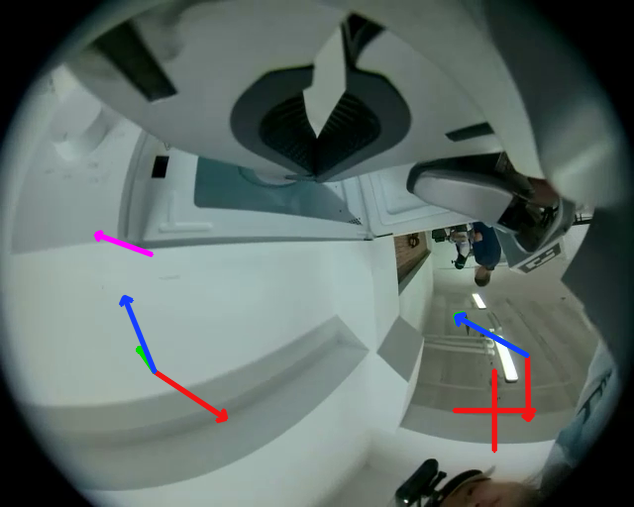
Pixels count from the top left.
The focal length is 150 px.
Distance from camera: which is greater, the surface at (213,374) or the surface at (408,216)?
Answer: The surface at (213,374) sits farther back.
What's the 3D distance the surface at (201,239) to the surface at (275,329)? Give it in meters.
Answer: approx 0.413 m
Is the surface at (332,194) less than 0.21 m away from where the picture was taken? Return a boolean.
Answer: false
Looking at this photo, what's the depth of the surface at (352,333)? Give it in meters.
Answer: Estimated at 0.597 m.
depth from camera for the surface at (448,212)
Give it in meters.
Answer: Its depth is about 0.188 m.
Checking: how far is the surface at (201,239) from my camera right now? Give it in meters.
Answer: Roughly 0.099 m from the viewpoint.
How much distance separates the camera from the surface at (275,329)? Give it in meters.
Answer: It's 0.432 m away.
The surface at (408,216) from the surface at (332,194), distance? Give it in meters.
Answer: Looks like 0.193 m.
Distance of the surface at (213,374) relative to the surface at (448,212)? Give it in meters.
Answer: It comes to 0.616 m.
